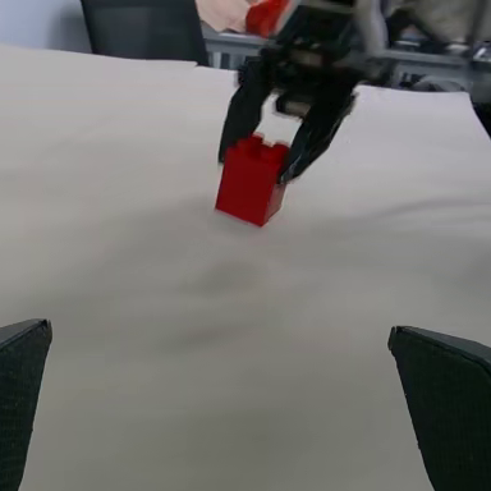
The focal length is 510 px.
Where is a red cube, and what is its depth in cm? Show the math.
Location: (252, 180)
Edges: (244, 219), (263, 138)
Size in the image = √((263 − 244)² + (219 − 138)²) = 83 px
True size ≈ 5.6 cm
Depth = focal length × true size ÷ size in the image = 510 × 5.6 ÷ 83 = 34.4 cm
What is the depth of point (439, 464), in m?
0.08
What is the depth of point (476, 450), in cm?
7.3
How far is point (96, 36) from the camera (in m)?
1.05
